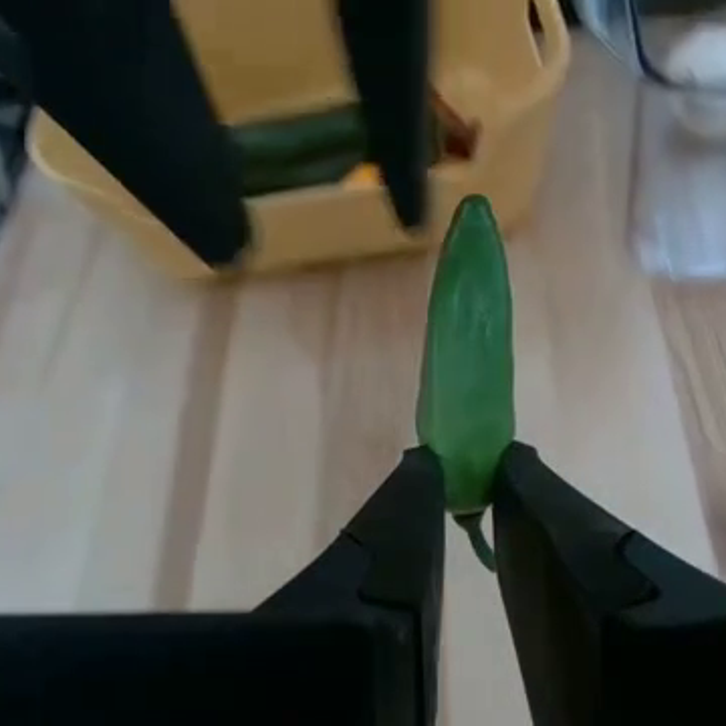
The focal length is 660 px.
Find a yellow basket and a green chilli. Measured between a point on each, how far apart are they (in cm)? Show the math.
Yellow basket: pixel (267, 43), depth: about 33.5 cm
Green chilli: pixel (464, 394), depth: about 10.5 cm
Offset in the image plane: about 18.8 cm
Depth offset = 33.5 - 10.5 = 23.0 cm
Distance = sqrt(offset in the image plane^2 + depth offset^2) = sqrt(18.8^2 + 23.0^2) = 29.7 cm
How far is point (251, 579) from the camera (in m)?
0.229
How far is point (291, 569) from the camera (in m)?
0.229
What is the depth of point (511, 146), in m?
0.237
